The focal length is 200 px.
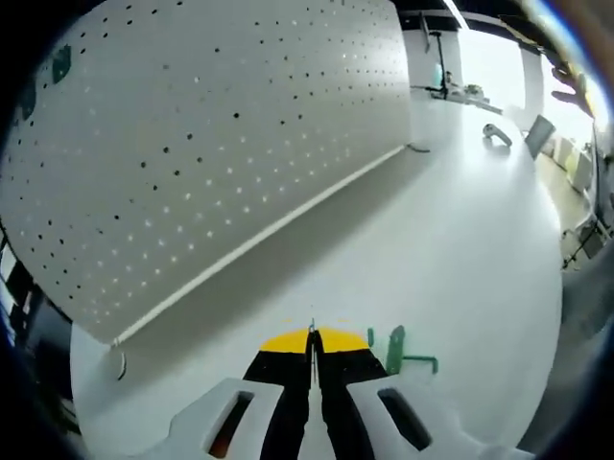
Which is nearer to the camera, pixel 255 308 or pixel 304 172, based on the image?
pixel 255 308

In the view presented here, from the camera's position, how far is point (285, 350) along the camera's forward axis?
0.079 meters

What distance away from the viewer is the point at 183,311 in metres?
0.191

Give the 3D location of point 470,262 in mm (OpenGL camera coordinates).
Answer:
(174, -31, -169)

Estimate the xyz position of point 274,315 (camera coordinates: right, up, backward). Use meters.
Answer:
(-0.032, -0.076, -0.176)

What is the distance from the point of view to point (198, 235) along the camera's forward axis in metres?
0.200

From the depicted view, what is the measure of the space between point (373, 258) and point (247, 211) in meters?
0.152

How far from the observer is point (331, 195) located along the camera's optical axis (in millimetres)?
305

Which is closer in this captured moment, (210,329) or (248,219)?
(210,329)

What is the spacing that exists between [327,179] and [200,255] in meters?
0.204

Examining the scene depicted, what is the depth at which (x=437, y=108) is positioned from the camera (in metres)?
0.808

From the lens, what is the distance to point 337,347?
0.080 metres

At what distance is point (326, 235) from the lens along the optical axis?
0.798 feet

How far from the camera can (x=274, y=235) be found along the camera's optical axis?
26.0cm

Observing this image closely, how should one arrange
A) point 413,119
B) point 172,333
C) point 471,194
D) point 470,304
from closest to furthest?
point 470,304 → point 172,333 → point 471,194 → point 413,119

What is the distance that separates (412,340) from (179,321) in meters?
0.235

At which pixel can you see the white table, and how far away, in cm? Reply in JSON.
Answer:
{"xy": [461, 249], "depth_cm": 18.3}

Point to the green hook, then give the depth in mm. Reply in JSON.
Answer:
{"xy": [400, 355], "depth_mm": 122}

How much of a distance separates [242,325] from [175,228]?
0.391 feet
